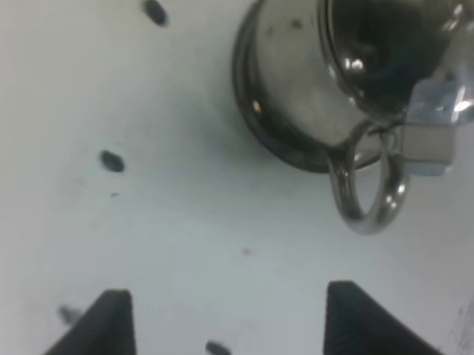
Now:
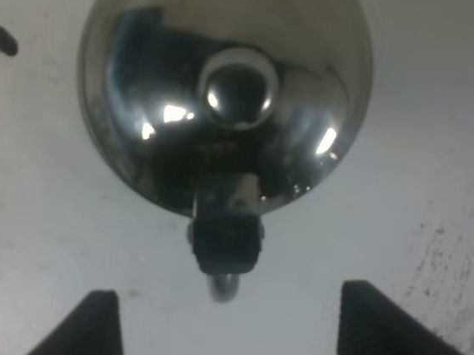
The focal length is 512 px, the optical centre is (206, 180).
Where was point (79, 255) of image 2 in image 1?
[203, 211]
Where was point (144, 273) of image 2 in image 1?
[260, 232]
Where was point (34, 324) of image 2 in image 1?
[155, 274]
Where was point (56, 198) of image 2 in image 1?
[188, 155]
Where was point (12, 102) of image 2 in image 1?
[159, 65]
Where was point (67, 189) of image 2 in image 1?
[198, 148]
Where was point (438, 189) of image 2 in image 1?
out of view
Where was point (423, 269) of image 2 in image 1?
out of view
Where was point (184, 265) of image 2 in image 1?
[296, 227]
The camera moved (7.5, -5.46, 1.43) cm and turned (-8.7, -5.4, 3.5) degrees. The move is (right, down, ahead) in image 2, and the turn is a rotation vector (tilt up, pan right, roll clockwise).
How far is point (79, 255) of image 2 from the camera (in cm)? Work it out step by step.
In image 1: (203, 211)
Lens distortion: small
Corrected for the turn = (203, 211) rotated by (8.7, 5.4, -3.5) degrees = (251, 132)
Parallax in x = 251 - 79 = 172 px
Pixels from centre = 251 - 206 = 45 px
Depth = (focal length * move right - pixels from centre * move ahead) / parallax = (512 * 7.5 - 45 * 1.43) / 172 = (3840 - 64.35) / 172 = 3775.65 / 172 = 22.0 cm
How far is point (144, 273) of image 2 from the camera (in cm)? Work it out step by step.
In image 1: (260, 232)
Lens distortion: small
Corrected for the turn = (260, 232) rotated by (8.7, 5.4, -3.5) degrees = (310, 149)
Parallax in x = 310 - 144 = 166 px
Pixels from centre = 310 - 206 = 104 px
Depth = (focal length * move right - pixels from centre * move ahead) / parallax = (512 * 7.5 - 104 * 1.43) / 166 = (3840 - 148.72) / 166 = 3691.28 / 166 = 22.2 cm
